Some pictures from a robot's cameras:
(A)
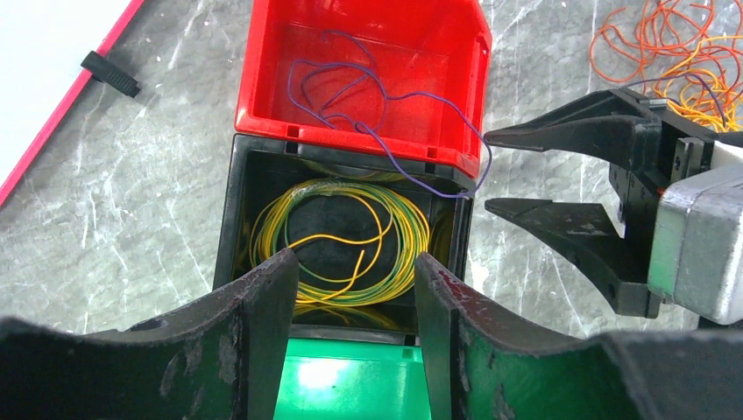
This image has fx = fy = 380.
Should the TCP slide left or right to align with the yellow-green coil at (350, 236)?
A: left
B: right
A
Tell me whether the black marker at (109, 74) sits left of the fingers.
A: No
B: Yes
B
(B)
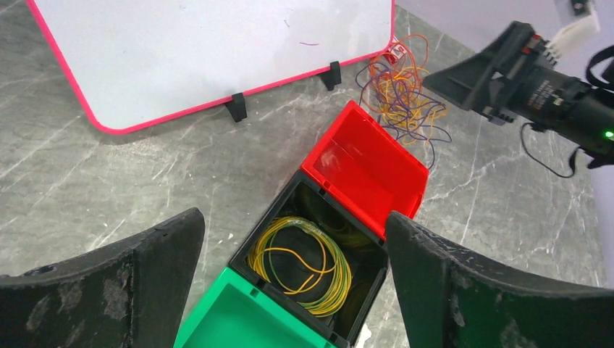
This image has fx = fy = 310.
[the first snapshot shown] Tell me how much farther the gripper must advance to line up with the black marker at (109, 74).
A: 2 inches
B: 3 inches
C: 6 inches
C
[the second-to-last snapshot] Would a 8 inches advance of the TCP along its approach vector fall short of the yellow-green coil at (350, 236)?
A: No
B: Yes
A
